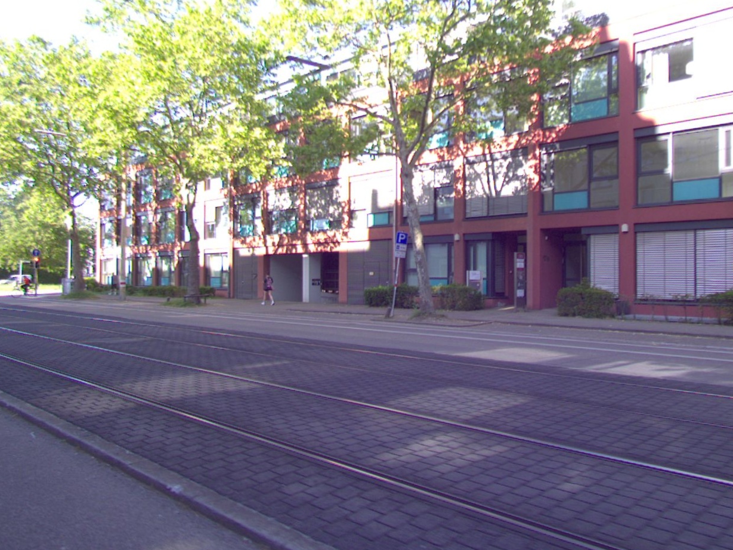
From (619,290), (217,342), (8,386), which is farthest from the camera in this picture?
(619,290)

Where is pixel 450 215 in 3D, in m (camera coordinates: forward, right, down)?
(26.17, 3.78, -2.60)

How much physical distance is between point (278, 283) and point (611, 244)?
72.4 ft

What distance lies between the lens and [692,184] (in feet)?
60.2

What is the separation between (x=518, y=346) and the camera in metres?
12.3

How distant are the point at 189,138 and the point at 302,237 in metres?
8.23

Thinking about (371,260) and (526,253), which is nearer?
(526,253)

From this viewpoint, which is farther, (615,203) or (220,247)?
(220,247)

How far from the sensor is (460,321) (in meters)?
19.8

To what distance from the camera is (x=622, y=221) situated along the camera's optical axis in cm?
1980

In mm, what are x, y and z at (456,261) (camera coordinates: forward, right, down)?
(25271, 3910, -558)

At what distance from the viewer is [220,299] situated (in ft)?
126

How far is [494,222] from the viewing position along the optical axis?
23818mm

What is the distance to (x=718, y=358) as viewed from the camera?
10.1 m

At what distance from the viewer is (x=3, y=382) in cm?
815

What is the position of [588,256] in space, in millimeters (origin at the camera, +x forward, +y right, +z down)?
(22567, 8714, -679)

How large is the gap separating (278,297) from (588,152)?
21855 millimetres

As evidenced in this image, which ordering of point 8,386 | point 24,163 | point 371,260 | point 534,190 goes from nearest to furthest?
1. point 8,386
2. point 534,190
3. point 371,260
4. point 24,163

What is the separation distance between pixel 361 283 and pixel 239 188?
12.6 meters

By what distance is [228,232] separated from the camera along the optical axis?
39.0 m

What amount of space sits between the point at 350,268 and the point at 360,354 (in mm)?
20449

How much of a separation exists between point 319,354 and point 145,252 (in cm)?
4167

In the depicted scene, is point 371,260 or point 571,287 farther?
point 371,260
